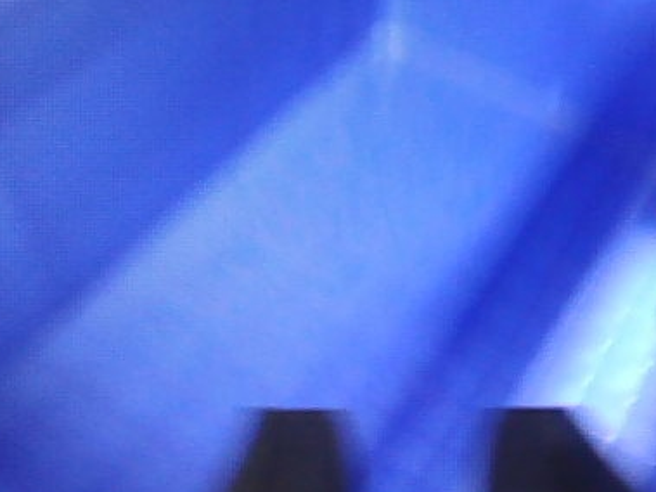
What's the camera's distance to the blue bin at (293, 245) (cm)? 40.9cm
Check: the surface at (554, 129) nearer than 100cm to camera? yes
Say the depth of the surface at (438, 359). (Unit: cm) 37.4cm
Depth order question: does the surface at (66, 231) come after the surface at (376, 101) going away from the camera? no
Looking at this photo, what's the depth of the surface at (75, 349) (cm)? 36.7cm
